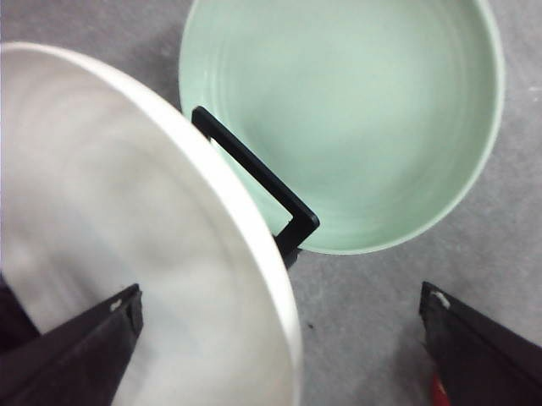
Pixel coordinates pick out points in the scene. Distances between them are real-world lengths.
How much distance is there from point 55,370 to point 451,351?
0.095 m

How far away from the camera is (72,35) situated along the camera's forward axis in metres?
0.330

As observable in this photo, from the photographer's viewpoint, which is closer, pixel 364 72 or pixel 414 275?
pixel 364 72

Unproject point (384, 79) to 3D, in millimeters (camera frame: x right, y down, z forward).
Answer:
(63, -76, 238)

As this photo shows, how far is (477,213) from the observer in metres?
0.354

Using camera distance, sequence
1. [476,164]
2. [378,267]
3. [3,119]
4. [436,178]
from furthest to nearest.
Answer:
[378,267]
[436,178]
[476,164]
[3,119]

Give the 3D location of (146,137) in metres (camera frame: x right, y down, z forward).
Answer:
(-0.051, -0.025, 0.146)

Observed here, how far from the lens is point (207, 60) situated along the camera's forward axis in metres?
0.274

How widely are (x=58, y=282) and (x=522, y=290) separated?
1.165ft

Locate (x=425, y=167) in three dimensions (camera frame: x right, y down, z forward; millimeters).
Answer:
(88, -21, 236)

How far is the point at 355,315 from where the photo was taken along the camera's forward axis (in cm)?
29.9

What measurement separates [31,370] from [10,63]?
115 millimetres

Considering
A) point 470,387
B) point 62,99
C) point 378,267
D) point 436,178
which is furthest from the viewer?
point 378,267

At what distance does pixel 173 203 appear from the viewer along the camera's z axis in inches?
6.35

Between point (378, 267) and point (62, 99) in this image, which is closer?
point (62, 99)

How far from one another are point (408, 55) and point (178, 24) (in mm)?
228

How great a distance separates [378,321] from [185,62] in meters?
0.241

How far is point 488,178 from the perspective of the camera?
37.0cm

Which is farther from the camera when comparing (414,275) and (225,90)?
(414,275)

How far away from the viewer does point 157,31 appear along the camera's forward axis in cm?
35.0

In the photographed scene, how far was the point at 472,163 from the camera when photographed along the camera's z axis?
21.0cm

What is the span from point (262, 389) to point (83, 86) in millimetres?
135

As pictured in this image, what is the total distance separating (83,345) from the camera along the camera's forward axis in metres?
0.089
